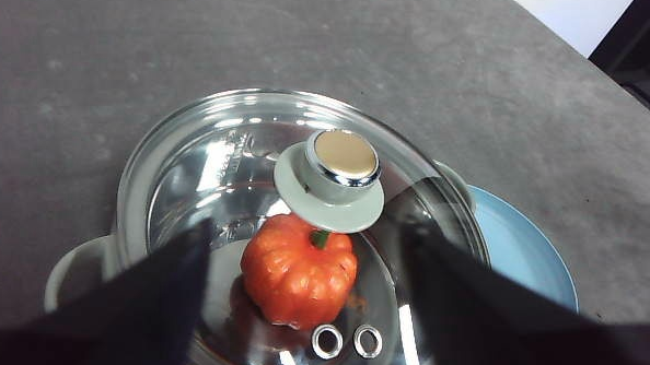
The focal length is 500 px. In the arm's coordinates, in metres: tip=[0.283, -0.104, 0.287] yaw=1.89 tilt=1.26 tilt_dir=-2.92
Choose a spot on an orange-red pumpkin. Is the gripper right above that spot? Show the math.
Orange-red pumpkin: at (298, 269)
Where the gripper would land: below the image
Offset right in the image ≈ 0.040 m
Offset up in the image ≈ 0.109 m
Image right, in the arm's axes = (cos(yaw), sin(yaw)) = (cos(1.89), sin(1.89)) = (-0.314, 0.949)
Image up, in the arm's axes = (-sin(yaw), cos(yaw)) = (-0.949, -0.314)
Move = offset right × image right + offset up × image up = 0.040 × (-0.314, 0.949) + 0.109 × (-0.949, -0.314) = (-0.116, 0.004) m
Target = tip + move = (0.283, -0.104) + (-0.116, 0.004) = (0.167, -0.100) m
Length of the move = √((-0.116)² + 0.004²) = 0.116 m
Lined up (within 0.02 m)? 0.116 ≥ 0.02, so no
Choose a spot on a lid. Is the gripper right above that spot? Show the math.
Lid: at (222, 165)
Where the gripper would land: below the image
Offset right in the image ≈ -0.020 m
Offset up in the image ≈ 0.189 m
Image right, in the arm's axes = (cos(yaw), sin(yaw)) = (cos(1.89), sin(1.89)) = (-0.314, 0.949)
Image up, in the arm's axes = (-sin(yaw), cos(yaw)) = (-0.949, -0.314)
Move = offset right × image right + offset up × image up = -0.020 × (-0.314, 0.949) + 0.189 × (-0.949, -0.314) = (-0.173, -0.078) m
Target = tip + move = (0.283, -0.104) + (-0.173, -0.078) = (0.110, -0.182) m
Length of the move = √((-0.173)² + (-0.078)²) = 0.190 m
Lined up (within 0.02 m)? 0.190 ≥ 0.02, so no
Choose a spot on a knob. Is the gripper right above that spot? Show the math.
Knob: at (335, 174)
Where the gripper would land: below the image
Offset right in the image ≈ 0.039 m
Offset up in the image ≈ 0.110 m
Image right, in the arm's axes = (cos(yaw), sin(yaw)) = (cos(1.89), sin(1.89)) = (-0.314, 0.949)
Image up, in the arm's axes = (-sin(yaw), cos(yaw)) = (-0.949, -0.314)
Move = offset right × image right + offset up × image up = 0.039 × (-0.314, 0.949) + 0.110 × (-0.949, -0.314) = (-0.117, 0.002) m
Target = tip + move = (0.283, -0.104) + (-0.117, 0.002) = (0.166, -0.102) m
Length of the move = √((-0.117)² + 0.002²) = 0.117 m
Lined up (within 0.02 m)? 0.117 ≥ 0.02, so no
